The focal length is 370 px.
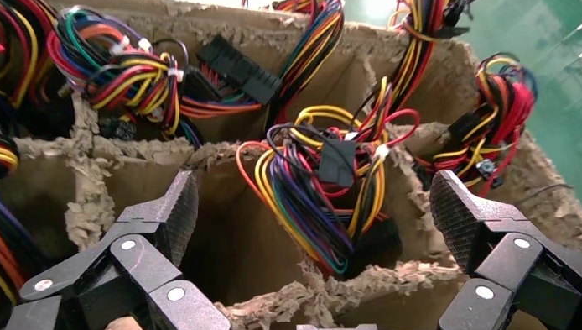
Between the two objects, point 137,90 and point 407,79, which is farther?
point 407,79

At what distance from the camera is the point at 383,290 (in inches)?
7.77

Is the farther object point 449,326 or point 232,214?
point 232,214

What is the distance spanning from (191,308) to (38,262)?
0.111m

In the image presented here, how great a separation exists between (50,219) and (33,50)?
7.9cm

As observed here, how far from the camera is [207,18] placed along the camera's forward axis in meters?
0.212

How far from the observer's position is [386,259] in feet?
0.733

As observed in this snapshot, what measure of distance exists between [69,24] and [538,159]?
29.0 cm

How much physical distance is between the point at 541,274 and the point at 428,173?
18.0cm

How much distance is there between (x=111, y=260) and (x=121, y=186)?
0.095m

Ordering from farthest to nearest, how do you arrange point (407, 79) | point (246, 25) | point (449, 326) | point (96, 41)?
point (407, 79), point (246, 25), point (96, 41), point (449, 326)

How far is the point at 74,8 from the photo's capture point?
150 mm

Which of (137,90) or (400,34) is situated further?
(400,34)

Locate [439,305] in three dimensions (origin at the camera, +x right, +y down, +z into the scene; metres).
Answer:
(0.089, 0.084, 0.220)

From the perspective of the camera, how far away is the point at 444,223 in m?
0.137

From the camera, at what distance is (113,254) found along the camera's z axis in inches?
3.69

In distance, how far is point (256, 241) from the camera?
223mm

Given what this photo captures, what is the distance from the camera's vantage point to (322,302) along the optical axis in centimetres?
17.2

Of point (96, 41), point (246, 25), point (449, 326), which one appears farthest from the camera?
point (246, 25)

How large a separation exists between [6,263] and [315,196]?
0.131m

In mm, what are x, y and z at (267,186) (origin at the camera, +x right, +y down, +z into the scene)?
(-12, 11, 180)

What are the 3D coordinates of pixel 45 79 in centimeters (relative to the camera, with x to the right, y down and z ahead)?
(-11.5, -4.0, 16.8)

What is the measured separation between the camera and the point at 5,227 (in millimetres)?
138
